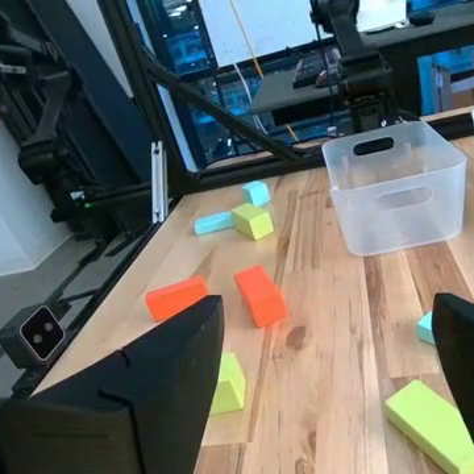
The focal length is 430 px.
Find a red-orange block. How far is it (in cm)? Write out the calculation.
Position in the image: (260, 291)
Edge pixels: (246, 302), (277, 287)
Size in the image = √((277 − 246)² + (302 − 287)²) = 34 px
Physical size ≈ 3.2 cm
Depth = focal length × physical size ÷ size in the image = 430 × 3.2 ÷ 34 = 40.5 cm
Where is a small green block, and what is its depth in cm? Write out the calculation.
Position in the image: (229, 394)
Edge pixels: (227, 411), (232, 353)
Size in the image = √((232 − 227)² + (411 − 353)²) = 58 px
Physical size ≈ 4.2 cm
Depth = focal length × physical size ÷ size in the image = 430 × 4.2 ÷ 58 = 31.1 cm
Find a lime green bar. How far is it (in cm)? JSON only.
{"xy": [423, 415], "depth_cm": 26.0}
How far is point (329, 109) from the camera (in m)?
1.068
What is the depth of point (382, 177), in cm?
61.8
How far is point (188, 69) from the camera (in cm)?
330.7
